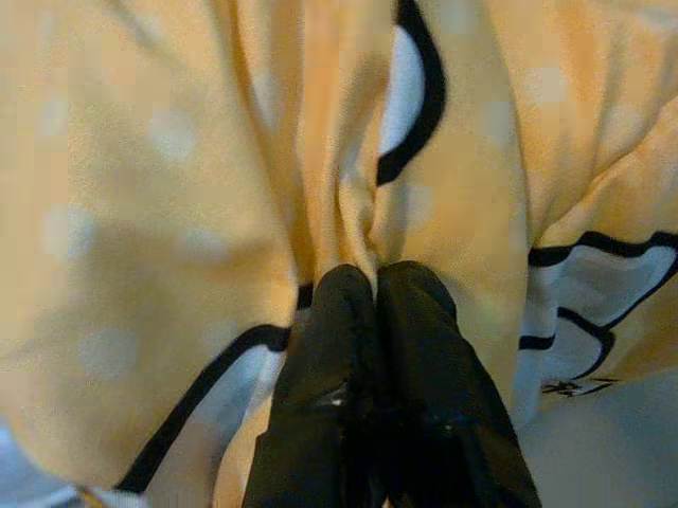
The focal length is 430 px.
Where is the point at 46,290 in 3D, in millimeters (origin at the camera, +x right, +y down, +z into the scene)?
(-57, 7, 83)

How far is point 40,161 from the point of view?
3.39 inches

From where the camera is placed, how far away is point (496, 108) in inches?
3.73

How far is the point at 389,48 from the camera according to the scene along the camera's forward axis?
86 mm

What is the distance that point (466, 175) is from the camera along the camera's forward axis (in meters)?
0.10

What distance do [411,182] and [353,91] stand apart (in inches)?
0.94

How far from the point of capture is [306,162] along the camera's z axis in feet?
0.32

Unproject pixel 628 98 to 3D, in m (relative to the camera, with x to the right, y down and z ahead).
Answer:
(0.068, -0.036, 0.101)

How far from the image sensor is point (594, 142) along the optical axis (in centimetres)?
10.2

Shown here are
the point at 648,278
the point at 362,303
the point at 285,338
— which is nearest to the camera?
the point at 362,303

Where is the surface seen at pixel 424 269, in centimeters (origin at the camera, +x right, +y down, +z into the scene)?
(1.9, 0.4, 9.8)

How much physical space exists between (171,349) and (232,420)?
0.03 m

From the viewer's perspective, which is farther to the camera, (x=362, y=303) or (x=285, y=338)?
(x=285, y=338)

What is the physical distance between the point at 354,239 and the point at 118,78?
59 mm

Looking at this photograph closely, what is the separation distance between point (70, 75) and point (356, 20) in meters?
0.06

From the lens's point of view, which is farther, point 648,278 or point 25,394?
point 648,278

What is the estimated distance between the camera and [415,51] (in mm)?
86

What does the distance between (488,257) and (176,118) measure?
76 millimetres

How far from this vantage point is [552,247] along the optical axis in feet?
0.37

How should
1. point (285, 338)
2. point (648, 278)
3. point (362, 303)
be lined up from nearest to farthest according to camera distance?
1. point (362, 303)
2. point (285, 338)
3. point (648, 278)

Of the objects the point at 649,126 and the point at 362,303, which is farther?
the point at 649,126

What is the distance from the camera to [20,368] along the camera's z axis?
8.3 cm
